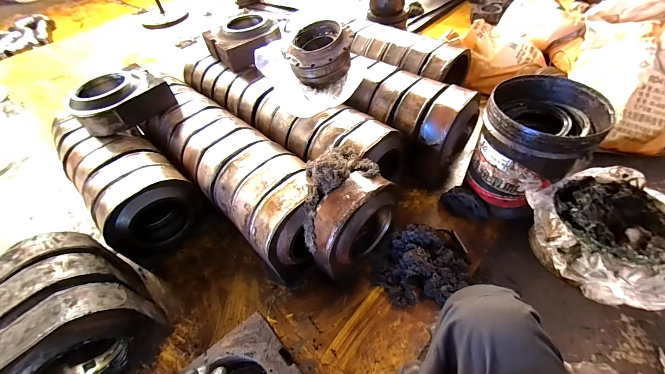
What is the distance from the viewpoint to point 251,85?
118.9 centimetres

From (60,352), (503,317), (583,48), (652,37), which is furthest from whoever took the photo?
(583,48)

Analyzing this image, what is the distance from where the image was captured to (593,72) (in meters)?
1.164

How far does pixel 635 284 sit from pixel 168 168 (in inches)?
52.13

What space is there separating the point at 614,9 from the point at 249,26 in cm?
157.1

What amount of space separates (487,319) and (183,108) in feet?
3.981

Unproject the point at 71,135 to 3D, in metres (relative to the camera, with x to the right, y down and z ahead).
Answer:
(-1.024, -0.200, 1.122)

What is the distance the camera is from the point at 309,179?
798 mm

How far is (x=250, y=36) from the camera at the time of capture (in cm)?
123.6

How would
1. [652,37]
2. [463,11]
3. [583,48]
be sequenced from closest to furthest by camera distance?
[652,37]
[583,48]
[463,11]

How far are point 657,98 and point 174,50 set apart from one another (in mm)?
2828

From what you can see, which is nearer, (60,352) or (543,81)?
(60,352)

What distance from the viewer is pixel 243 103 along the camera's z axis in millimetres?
1146

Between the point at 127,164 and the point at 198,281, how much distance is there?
1.470 feet

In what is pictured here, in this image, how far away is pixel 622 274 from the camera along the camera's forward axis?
69.1 cm

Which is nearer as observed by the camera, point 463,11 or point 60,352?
point 60,352

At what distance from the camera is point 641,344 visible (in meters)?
0.726

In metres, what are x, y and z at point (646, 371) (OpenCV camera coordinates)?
(0.759, 0.446, 0.691)

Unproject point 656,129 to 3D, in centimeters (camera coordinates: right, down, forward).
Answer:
(118.5, -21.1, 104.6)

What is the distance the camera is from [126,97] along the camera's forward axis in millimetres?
1027

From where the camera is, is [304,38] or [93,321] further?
[304,38]

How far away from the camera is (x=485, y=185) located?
94.4 cm

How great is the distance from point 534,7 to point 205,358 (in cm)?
204.5
